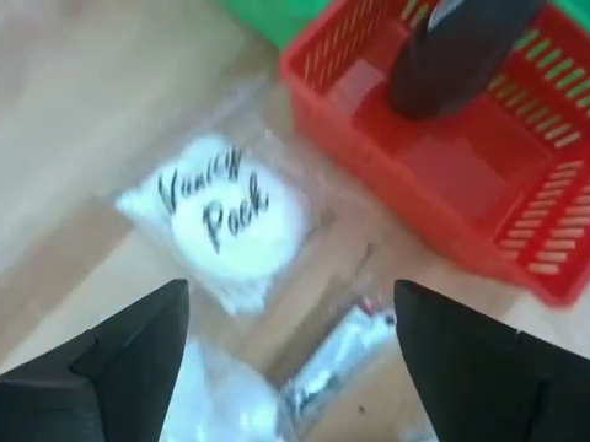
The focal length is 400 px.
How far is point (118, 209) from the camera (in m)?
0.20
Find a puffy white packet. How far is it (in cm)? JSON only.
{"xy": [219, 203], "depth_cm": 18.5}
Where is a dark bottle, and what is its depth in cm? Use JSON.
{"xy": [457, 48], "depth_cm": 15.7}
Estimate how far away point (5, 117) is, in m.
0.21
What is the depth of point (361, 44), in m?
0.22
